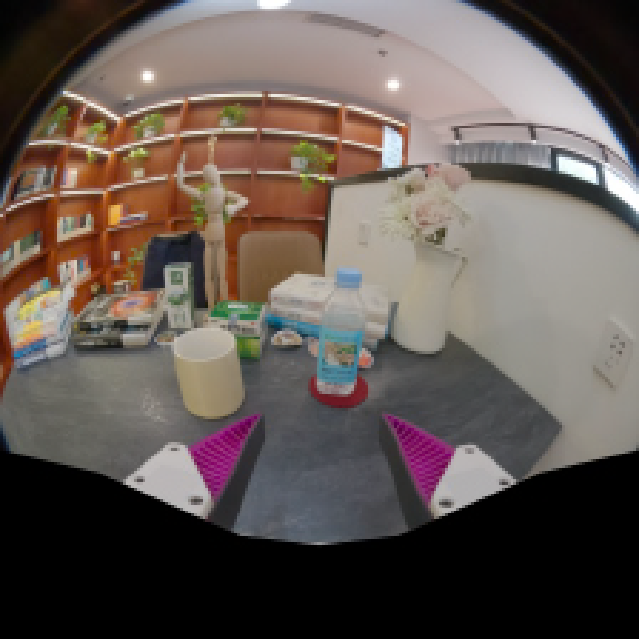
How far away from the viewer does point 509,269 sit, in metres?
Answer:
~0.39 m
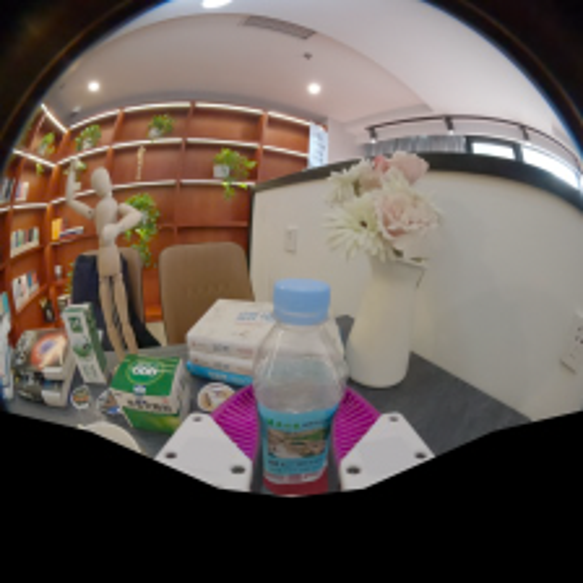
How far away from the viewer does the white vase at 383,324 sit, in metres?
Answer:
~0.31 m
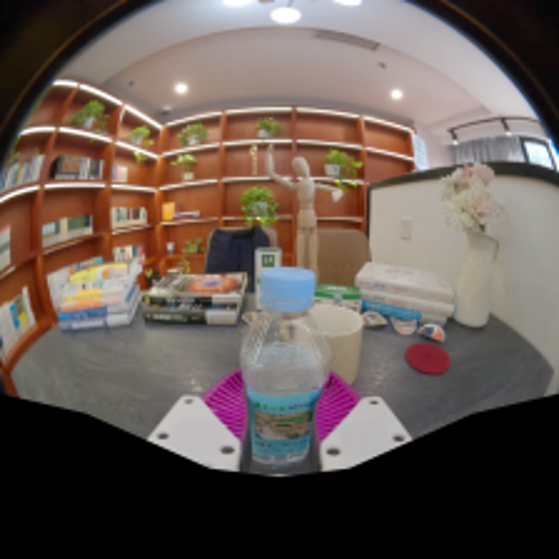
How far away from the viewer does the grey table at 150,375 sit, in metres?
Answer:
~0.25 m
